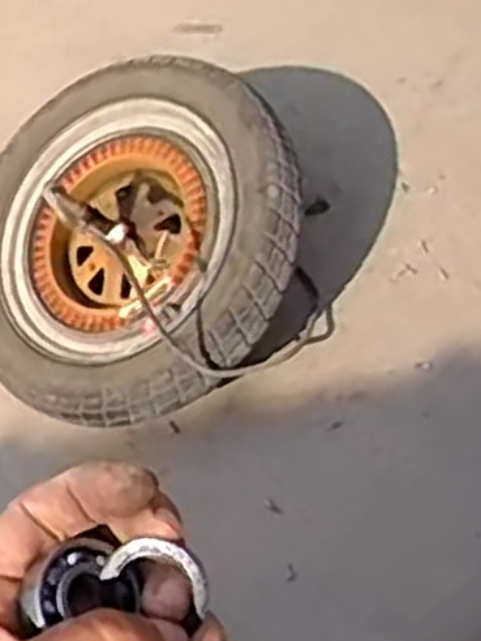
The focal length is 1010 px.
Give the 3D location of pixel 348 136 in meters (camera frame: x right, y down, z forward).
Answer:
(0.115, -0.197, 1.106)

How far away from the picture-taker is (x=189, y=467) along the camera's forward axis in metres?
0.904

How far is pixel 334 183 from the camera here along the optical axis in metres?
1.091

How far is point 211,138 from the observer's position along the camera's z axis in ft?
3.016

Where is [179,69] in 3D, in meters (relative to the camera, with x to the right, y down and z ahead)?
(-0.056, -0.227, 0.936)

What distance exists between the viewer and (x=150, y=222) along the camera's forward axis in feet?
3.114

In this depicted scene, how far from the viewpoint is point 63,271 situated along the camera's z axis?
3.154 feet

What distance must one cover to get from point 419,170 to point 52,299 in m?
0.407

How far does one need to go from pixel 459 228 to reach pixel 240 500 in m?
0.365

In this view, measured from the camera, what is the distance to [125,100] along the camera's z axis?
959 mm

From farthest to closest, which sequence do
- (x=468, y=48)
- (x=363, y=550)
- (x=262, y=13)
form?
(x=262, y=13)
(x=468, y=48)
(x=363, y=550)

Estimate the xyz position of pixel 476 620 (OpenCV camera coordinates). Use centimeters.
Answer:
(19.4, 24.8, 82.5)

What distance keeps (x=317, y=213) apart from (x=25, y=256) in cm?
31.6

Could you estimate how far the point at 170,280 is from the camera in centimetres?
89.8

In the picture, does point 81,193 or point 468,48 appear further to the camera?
point 468,48

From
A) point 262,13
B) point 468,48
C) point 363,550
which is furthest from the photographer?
point 262,13

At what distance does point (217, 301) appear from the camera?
0.851 metres

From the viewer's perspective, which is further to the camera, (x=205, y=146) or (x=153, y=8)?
(x=153, y=8)

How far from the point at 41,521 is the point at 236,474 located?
579mm

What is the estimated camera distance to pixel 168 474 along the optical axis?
908mm

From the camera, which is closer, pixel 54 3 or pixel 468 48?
pixel 468 48

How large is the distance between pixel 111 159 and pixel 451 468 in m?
0.427

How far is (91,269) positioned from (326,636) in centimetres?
39.8
